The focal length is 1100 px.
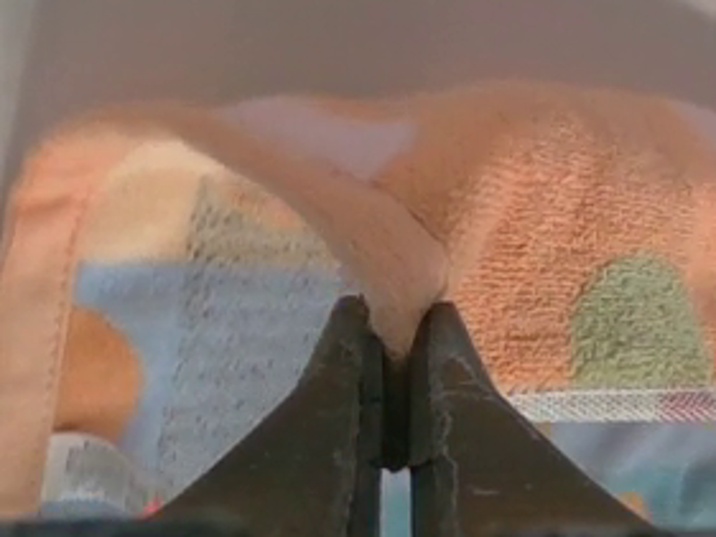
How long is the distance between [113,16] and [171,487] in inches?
3.92

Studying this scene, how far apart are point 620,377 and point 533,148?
42 millimetres

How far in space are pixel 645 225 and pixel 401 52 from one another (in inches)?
3.50

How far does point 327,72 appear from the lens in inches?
9.92

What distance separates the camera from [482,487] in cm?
8.4

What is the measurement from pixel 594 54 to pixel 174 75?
0.432ft

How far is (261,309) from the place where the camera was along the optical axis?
0.786ft

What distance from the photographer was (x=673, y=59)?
0.33 meters

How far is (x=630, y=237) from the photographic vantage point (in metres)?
0.19

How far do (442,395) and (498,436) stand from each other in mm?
11

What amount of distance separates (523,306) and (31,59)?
0.349ft

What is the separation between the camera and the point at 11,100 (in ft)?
0.69

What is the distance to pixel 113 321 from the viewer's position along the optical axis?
0.23 m

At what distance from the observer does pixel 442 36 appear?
26.9cm

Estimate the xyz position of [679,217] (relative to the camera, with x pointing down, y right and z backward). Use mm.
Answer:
(-10, 63, -213)

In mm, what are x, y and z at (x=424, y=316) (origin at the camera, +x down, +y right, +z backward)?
(6, 8, -134)

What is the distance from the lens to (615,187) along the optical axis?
19.5 centimetres

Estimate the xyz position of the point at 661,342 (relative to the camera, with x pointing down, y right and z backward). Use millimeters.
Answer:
(13, 55, -196)
